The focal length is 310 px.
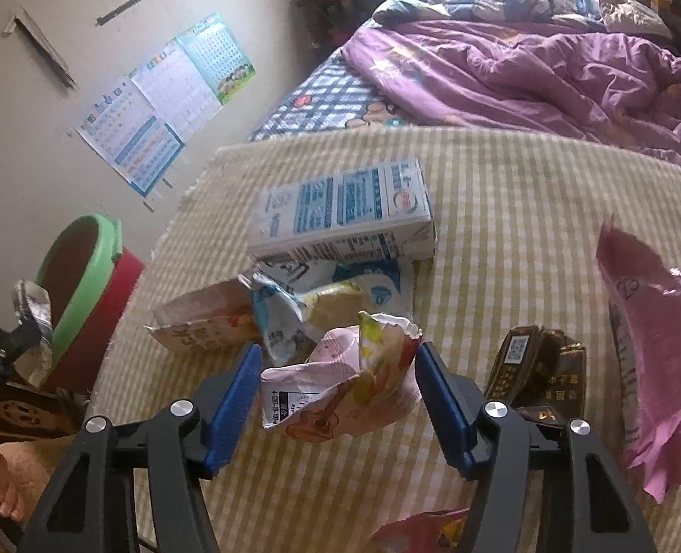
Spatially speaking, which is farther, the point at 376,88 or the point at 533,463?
the point at 376,88

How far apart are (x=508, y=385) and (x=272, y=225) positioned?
15.6 cm

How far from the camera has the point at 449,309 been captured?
0.546 feet

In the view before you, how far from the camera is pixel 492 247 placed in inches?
6.82

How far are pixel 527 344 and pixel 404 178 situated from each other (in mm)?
116

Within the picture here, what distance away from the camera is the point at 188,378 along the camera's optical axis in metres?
0.20

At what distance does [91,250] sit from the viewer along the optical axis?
33.8cm

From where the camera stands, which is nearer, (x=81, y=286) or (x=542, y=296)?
(x=542, y=296)

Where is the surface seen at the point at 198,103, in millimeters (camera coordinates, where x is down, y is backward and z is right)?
(-1030, -1494, -847)

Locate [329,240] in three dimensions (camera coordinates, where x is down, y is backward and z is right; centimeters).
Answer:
(-2.0, -17.4, -0.6)

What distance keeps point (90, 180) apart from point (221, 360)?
5.005ft

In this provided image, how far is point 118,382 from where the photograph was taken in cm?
22.3

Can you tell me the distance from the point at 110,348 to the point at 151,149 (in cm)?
154.2

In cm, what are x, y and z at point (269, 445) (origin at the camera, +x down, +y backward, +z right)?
(10.0, -16.0, -4.1)

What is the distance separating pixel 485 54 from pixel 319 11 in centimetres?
207.6

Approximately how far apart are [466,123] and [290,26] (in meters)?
2.17

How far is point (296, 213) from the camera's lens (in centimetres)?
18.7

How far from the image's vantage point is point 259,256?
185mm

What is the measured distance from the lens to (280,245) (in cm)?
18.0

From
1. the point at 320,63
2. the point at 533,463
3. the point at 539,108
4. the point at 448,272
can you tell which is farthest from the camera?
the point at 320,63

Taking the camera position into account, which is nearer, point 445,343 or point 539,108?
point 445,343

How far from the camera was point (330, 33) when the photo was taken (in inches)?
83.02

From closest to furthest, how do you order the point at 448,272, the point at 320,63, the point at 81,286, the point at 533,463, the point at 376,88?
the point at 533,463, the point at 448,272, the point at 81,286, the point at 376,88, the point at 320,63
